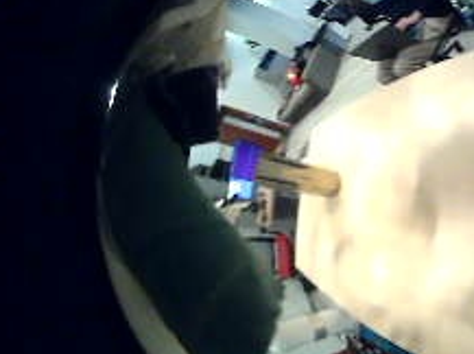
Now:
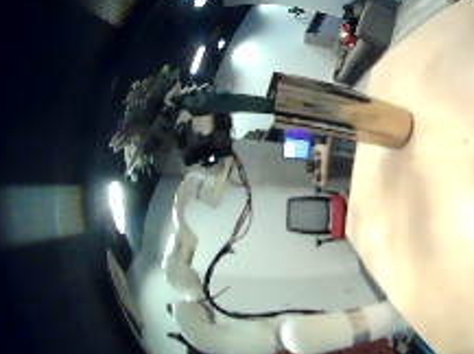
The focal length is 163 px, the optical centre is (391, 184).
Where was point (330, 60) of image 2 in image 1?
[276, 98]
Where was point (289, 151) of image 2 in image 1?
[234, 190]
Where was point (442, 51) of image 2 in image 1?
[359, 135]
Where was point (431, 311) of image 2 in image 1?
[362, 299]
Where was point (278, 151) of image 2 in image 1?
[222, 189]
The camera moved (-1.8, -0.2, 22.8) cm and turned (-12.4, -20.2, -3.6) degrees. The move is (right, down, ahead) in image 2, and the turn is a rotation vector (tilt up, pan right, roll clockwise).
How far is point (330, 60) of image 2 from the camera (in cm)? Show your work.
Match in image 1: (276, 98)
Lens distortion: too large to triangulate
Estimated depth ≈ 340.0 cm
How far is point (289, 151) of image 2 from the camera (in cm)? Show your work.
Match in image 1: (234, 190)
Lens distortion: too large to triangulate
Estimated depth ≈ 185.9 cm
